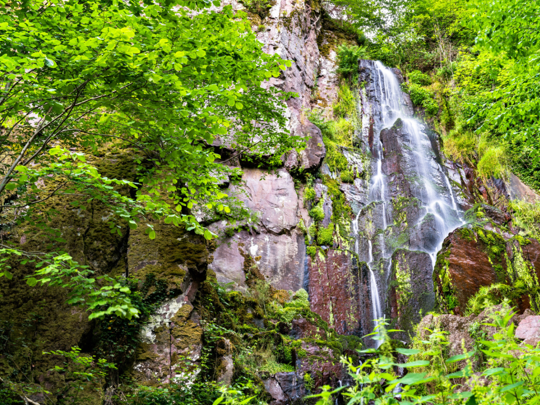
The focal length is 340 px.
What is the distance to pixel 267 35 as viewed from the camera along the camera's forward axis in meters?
14.2

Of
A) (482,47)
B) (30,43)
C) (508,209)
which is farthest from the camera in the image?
(508,209)

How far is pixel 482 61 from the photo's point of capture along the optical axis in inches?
524

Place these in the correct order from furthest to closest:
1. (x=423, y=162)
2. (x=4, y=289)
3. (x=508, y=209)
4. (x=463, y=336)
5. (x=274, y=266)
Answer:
(x=423, y=162), (x=508, y=209), (x=274, y=266), (x=463, y=336), (x=4, y=289)

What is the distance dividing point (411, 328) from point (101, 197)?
8.12 meters

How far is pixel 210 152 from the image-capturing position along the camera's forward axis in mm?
4689

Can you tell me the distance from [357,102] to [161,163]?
46.9 ft

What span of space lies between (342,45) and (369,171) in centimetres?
829

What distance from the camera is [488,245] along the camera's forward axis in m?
9.09

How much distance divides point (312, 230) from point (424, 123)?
30.9ft

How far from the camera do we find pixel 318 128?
44.6 ft

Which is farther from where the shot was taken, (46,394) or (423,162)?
(423,162)

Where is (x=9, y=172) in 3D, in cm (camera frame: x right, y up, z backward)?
(-256, 29, -344)

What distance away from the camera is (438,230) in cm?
1129

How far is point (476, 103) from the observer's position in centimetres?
751

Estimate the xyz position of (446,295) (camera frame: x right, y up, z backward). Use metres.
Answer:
(4.30, -2.27, -8.30)

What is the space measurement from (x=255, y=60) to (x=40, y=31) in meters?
2.50

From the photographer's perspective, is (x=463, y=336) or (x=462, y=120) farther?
(x=462, y=120)

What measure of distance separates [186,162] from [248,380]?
3707 mm

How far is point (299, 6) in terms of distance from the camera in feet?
53.2

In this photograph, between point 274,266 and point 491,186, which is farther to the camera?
point 491,186

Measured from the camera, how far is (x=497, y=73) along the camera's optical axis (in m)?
7.12

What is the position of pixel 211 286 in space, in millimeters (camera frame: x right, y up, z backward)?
(-1165, -1683, -6935)
